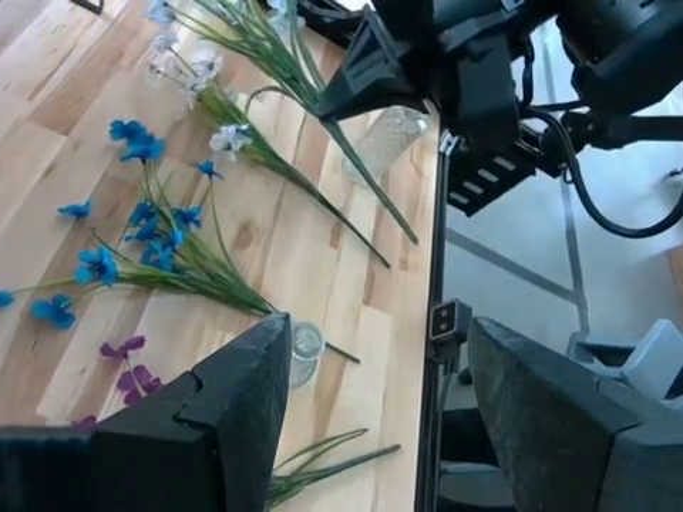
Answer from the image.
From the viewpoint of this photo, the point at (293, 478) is 41.4cm away.
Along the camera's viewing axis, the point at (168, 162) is 49.8cm out.
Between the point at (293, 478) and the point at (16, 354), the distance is 25.2cm.
